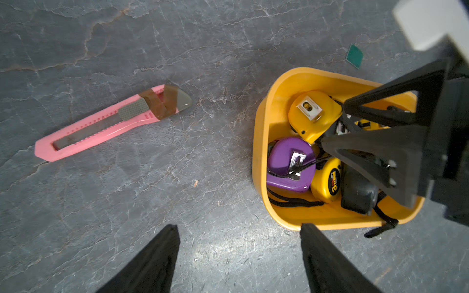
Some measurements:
the small green square vertical offset from gripper line, end-effector frame ... up 8 cm
forward end effector travel left to the pink utility knife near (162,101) ... 13 cm
planar fingertip move to the pink utility knife ... left 8 cm, up 4 cm
the small green square left or right of hand ... right
axial distance tip to the small green square ... 25 cm
